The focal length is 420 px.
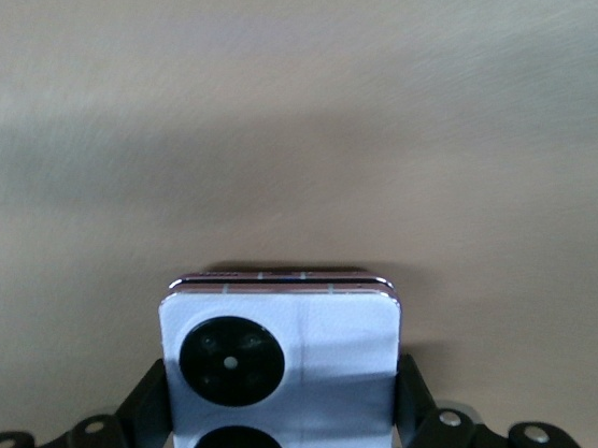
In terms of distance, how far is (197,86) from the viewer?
0.133 meters

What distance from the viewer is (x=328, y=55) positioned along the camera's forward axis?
0.419ft

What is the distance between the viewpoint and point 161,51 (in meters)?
0.131

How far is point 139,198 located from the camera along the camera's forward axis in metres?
0.145

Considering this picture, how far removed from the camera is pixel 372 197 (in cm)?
13.9

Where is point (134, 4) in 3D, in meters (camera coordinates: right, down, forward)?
(-0.051, -0.068, 0.128)

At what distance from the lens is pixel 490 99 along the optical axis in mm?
127

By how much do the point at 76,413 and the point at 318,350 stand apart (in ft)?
0.365

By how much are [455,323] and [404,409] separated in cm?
3.8

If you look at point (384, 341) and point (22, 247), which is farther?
point (22, 247)

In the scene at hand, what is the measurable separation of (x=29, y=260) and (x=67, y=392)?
0.186 feet

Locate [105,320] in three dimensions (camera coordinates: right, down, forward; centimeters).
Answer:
(-7.3, 3.7, 15.9)

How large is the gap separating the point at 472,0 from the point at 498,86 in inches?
1.05

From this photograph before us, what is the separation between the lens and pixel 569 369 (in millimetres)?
150

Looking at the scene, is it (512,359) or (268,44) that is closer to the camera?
(268,44)

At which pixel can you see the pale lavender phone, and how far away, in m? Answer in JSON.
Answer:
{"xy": [283, 365], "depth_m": 0.132}

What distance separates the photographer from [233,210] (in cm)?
14.4
